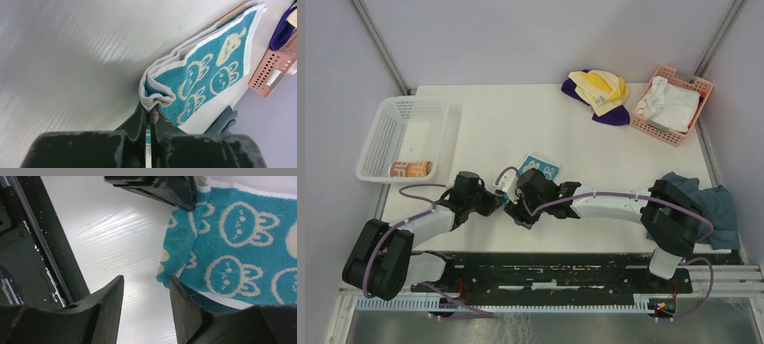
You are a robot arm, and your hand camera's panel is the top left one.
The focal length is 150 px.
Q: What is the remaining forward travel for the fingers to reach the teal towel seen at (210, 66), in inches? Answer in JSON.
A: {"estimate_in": 2.4}
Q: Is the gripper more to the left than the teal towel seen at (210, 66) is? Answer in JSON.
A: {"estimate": true}
